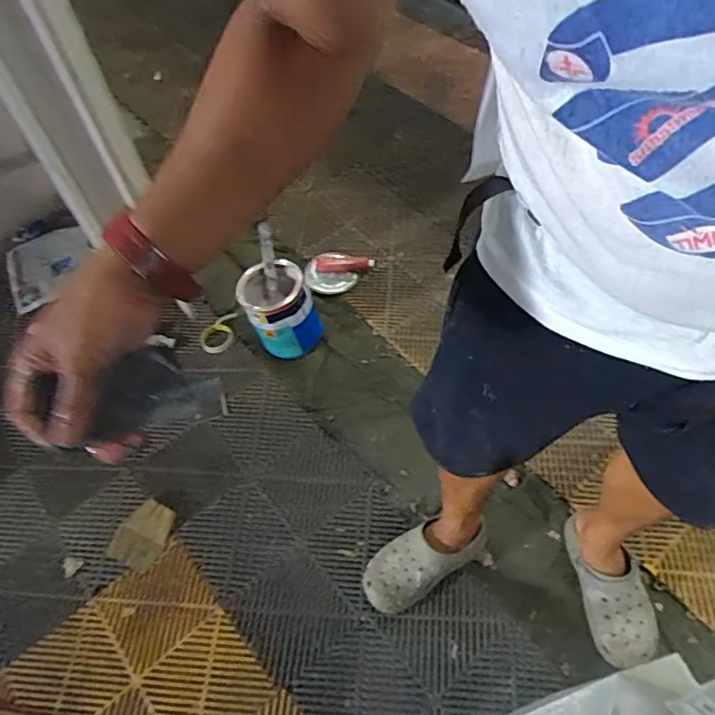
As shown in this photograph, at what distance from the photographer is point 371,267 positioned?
5.519 feet

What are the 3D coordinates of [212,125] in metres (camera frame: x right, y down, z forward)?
(-0.099, -0.158, 0.388)

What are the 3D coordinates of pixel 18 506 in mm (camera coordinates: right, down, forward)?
(-786, 345, 1320)

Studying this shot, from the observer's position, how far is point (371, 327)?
1.56 m

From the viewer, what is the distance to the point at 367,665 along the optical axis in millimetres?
1084

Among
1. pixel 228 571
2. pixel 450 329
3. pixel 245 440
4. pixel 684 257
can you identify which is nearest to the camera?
pixel 684 257

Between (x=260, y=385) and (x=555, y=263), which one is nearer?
(x=555, y=263)

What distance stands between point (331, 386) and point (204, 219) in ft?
3.47

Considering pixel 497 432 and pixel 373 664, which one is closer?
pixel 497 432

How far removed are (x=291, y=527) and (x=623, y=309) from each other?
3.133 ft

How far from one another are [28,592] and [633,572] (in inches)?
47.56

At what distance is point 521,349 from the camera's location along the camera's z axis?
599 millimetres

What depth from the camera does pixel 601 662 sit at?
1.06 meters

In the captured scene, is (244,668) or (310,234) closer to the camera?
(244,668)

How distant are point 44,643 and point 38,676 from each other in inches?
2.28

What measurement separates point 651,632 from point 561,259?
36.15 inches

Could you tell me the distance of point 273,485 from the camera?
1.32 metres

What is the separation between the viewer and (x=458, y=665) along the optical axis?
1.06 meters

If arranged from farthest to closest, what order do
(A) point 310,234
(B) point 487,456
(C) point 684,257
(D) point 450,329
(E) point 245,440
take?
1. (A) point 310,234
2. (E) point 245,440
3. (B) point 487,456
4. (D) point 450,329
5. (C) point 684,257

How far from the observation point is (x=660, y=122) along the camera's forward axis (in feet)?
0.92

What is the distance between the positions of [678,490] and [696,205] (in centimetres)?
53.6

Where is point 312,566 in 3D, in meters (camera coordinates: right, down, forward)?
(-0.095, 0.440, 1.201)

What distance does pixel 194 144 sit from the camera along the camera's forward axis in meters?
0.39
